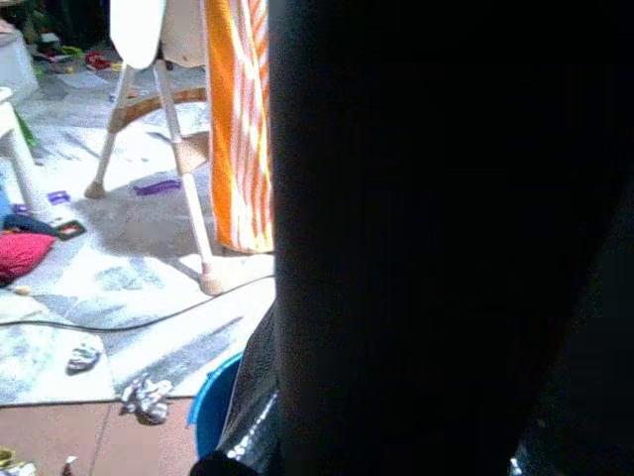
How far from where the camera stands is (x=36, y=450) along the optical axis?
760mm

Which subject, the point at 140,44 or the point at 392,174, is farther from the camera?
the point at 140,44

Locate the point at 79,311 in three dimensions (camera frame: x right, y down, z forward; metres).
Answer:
(-0.593, 0.193, 1.000)

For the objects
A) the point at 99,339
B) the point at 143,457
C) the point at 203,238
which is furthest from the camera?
the point at 203,238

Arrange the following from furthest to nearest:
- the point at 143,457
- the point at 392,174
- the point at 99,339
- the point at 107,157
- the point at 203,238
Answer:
the point at 107,157
the point at 203,238
the point at 99,339
the point at 143,457
the point at 392,174

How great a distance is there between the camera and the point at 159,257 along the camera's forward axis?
1.18 meters

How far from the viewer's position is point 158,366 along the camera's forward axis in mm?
904

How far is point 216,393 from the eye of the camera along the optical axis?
1.972 feet

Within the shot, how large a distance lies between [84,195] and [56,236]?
0.23 metres

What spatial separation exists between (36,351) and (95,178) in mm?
635

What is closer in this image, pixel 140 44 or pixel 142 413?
pixel 142 413

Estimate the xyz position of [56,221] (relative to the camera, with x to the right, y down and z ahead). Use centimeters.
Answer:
(-82.2, -4.0, 126.4)

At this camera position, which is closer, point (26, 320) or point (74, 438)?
point (74, 438)

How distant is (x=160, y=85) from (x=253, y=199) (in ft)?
1.20

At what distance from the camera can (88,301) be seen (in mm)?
1027

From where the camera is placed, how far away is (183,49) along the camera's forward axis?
3.156 feet

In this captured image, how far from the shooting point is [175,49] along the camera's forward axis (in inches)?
37.68

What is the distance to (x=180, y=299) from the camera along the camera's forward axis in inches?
41.61

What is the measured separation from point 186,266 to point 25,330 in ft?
1.31

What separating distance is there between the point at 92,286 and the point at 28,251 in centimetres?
20.1

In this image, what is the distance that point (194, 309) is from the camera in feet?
3.39

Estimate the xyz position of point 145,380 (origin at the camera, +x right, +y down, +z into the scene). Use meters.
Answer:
(-0.370, 0.312, 0.860)

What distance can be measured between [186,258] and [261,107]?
1.603 ft
